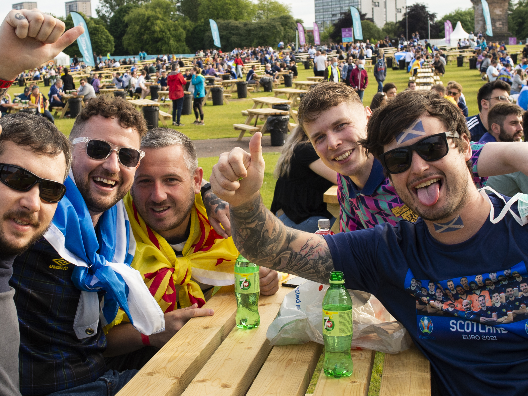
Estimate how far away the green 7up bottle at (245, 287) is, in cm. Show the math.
Edges: (243, 257), (245, 328)
Physical size ≈ 32.8 cm
Size in the image = sqrt((245 - 243)^2 + (328 - 257)^2) = 71 px
Focal length ≈ 650 px
Depth = focal length * physical size / size in the image = 650 * 32.8 / 71 = 300.3 cm
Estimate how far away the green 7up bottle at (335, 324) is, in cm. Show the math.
Edges: (338, 271), (337, 378)
Physical size ≈ 38.5 cm
Size in the image = sqrt((338 - 337)^2 + (378 - 271)^2) = 107 px
Depth = focal length * physical size / size in the image = 650 * 38.5 / 107 = 233.9 cm
